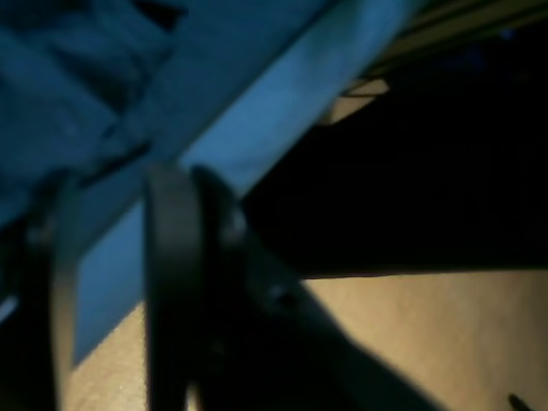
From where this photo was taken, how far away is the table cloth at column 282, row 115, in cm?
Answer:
Roughly 26.6 centimetres from the viewpoint.
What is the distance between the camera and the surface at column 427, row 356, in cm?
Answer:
It's roughly 158.9 centimetres from the lens.
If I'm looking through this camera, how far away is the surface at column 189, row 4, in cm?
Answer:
The depth is 21.3 centimetres.
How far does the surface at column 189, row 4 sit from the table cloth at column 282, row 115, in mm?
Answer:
70 millimetres or so.
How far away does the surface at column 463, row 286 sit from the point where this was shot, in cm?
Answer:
Estimated at 171.4 centimetres.
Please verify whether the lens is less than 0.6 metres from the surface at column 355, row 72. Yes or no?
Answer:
Yes.
